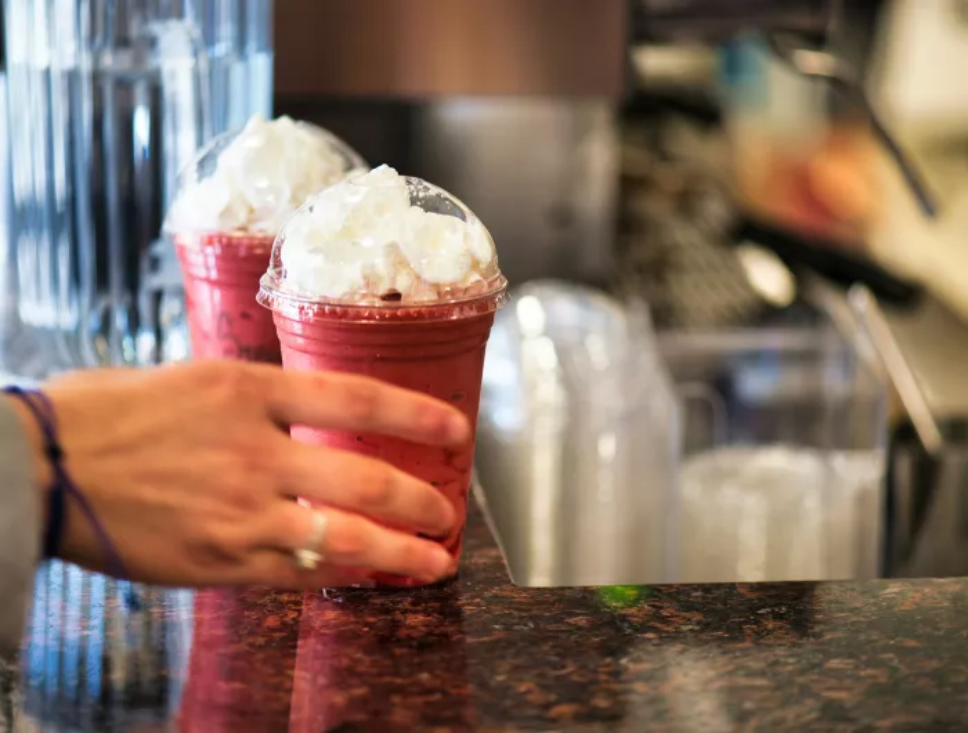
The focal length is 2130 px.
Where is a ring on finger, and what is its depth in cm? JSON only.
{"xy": [313, 541], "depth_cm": 77.8}
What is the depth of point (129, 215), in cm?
126.0
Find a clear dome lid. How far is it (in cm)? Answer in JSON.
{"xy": [383, 252], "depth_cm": 85.5}
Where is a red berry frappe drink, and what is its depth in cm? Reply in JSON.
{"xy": [392, 311], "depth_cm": 84.7}
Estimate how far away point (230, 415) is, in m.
0.77
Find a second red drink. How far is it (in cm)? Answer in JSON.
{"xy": [245, 226], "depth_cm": 98.0}
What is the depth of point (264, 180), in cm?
99.0
